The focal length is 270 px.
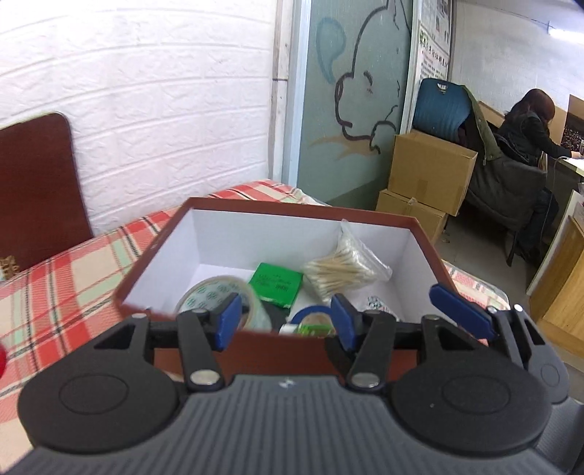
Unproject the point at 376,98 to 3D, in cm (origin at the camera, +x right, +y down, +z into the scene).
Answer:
(37.3, -55.7, 96.0)

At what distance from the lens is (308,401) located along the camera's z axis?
5.3 centimetres

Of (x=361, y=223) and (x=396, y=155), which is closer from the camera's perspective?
(x=361, y=223)

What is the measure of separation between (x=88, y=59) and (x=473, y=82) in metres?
2.401

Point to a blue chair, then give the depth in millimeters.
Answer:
[442,106], 1094 millimeters

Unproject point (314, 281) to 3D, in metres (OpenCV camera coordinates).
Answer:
(0.034, 0.053, 0.310)

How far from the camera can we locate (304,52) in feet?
1.873

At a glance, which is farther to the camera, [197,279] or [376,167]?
[376,167]

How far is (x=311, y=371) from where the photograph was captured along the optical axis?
7.12 inches

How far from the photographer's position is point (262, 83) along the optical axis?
1.887 feet

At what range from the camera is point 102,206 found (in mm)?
414

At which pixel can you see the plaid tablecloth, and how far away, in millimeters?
[66, 278], 294 millimeters

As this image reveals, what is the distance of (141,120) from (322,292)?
1.367ft

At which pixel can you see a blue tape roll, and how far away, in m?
[302,313], 0.276 m

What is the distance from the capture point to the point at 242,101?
0.558m

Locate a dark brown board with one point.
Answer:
[37, 186]

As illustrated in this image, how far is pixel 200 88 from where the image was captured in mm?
469

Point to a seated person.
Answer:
[526, 146]

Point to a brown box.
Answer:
(299, 208)

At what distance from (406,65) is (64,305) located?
151.8 centimetres

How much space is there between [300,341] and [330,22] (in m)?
0.817

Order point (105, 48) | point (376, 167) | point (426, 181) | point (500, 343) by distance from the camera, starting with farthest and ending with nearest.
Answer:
point (376, 167) > point (426, 181) > point (105, 48) > point (500, 343)

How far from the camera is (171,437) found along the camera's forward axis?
0.131ft
